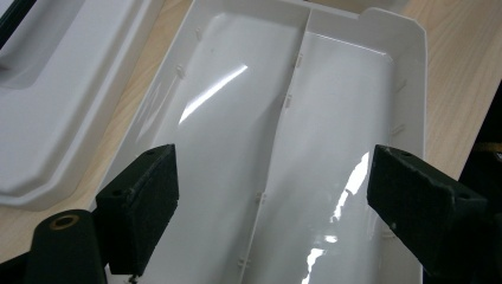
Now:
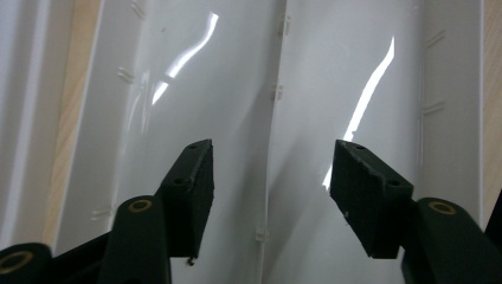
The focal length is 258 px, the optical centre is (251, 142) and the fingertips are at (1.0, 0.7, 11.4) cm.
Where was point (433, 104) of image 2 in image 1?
[398, 126]
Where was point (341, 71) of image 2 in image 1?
[335, 96]
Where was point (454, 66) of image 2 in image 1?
[411, 101]
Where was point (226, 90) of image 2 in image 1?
[248, 97]
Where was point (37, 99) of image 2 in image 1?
[114, 74]
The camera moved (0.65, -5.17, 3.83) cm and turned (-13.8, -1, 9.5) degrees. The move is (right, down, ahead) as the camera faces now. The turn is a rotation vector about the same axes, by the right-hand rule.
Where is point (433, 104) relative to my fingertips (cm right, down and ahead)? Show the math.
In image 1: (398, 126)
Lens distortion: small
Without the rotation = (398, 126) rotated by (13.8, 1, -9.5) degrees = (402, 34)
Parallax in y = 34 − 104 = -70 px
Pixels from centre = 34 − 142 = -108 px
Depth = (focal length × move down − pixels from centre × move ahead) / parallax = (258 × (-5.17) − (-108) × 3.83) / (-70) = (-1333.86 − (-413.64)) / (-70) = -920.22 / (-70) = 13.1 cm
Right of the camera ≈ 9.4 cm
Down from the camera ≈ -1.9 cm
Offset = (right, down, depth) − fingertips = (9.4, -1.9, 13.1) − (1.0, 0.7, 11.4) = (8.4, -2.6, 1.7) cm
Between the fingers? no
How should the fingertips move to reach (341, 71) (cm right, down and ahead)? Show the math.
In image 1: (335, 96)
Lens distortion: small
Without the rotation = (335, 96) rotated by (13.8, 1, -9.5) degrees = (332, 12)
Parallax in y = 12 − 71 = -59 px
Pixels from centre = 12 − 142 = -130 px
Depth = (focal length × move down − pixels from centre × move ahead) / parallax = (258 × (-5.17) − (-130) × 3.83) / (-59) = (-1333.86 − (-497.9)) / (-59) = -835.96 / (-59) = 14.2 cm
Right of the camera = (x − centre x) × depth / focal length = (341 − 251) × 14.2 / 258 = 5.0 cm
Down from the camera = (y − centre y) × depth / focal length = (71 − 142) × 14.2 / 258 = -3.9 cm
Offset = (right, down, depth) − fingertips = (5.0, -3.9, 14.2) − (1.0, 0.7, 11.4) = (4.0, -4.6, 2.8) cm
Between the fingers? no
